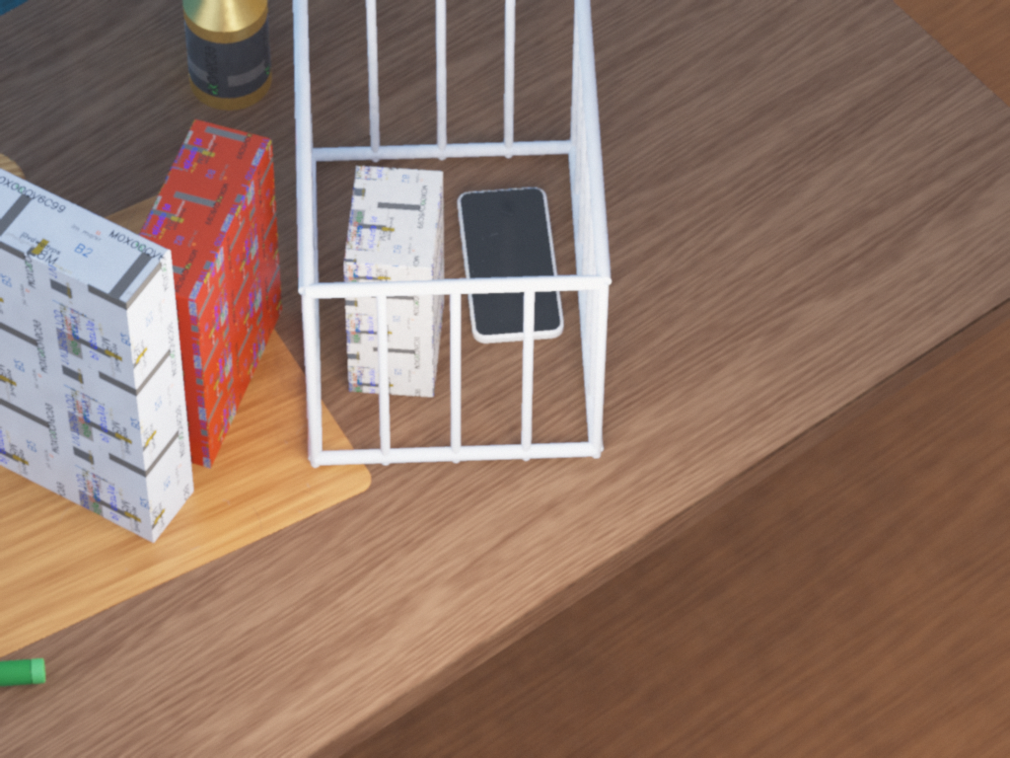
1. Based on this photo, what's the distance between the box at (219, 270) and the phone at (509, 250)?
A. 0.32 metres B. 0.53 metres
A
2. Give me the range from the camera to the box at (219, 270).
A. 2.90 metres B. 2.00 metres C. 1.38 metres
A
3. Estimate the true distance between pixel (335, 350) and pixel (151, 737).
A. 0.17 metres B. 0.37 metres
B
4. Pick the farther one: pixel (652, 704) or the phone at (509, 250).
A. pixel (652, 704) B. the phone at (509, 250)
A
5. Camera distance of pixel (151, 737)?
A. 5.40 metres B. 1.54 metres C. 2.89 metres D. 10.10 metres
C
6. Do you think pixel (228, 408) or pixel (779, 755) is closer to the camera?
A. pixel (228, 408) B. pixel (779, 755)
A
